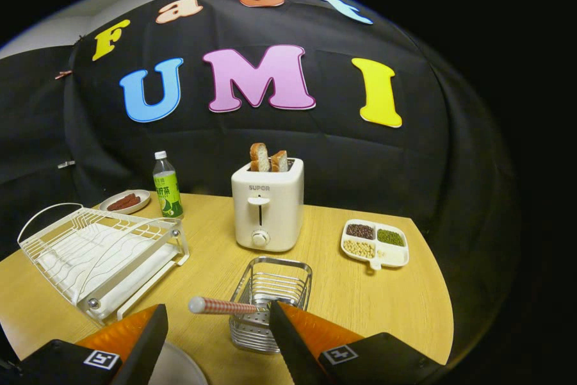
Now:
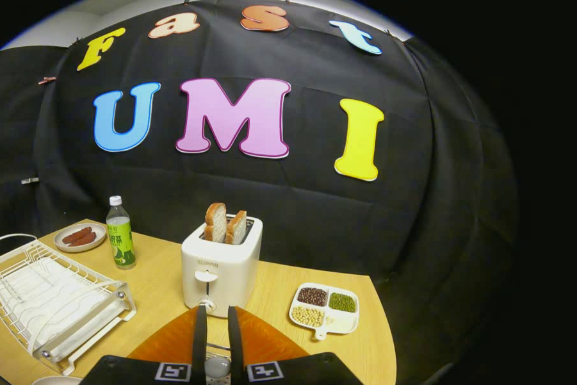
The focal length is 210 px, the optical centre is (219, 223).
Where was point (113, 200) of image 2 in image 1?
[157, 154]
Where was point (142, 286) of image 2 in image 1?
[192, 234]
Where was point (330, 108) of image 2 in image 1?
[344, 66]
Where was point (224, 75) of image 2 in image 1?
[241, 45]
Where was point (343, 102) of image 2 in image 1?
[355, 61]
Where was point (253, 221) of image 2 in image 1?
[294, 160]
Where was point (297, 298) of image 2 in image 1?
[346, 233]
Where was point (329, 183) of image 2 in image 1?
[359, 130]
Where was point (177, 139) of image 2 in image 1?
[209, 102]
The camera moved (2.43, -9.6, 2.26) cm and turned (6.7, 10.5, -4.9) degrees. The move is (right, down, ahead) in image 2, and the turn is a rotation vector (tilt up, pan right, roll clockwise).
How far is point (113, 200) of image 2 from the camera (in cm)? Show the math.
Match in image 1: (157, 154)
Lens distortion: too large to triangulate
Depth: about 44.3 cm
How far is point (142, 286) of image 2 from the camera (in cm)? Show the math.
Match in image 1: (192, 234)
Lens distortion: too large to triangulate
Depth: about 45.3 cm
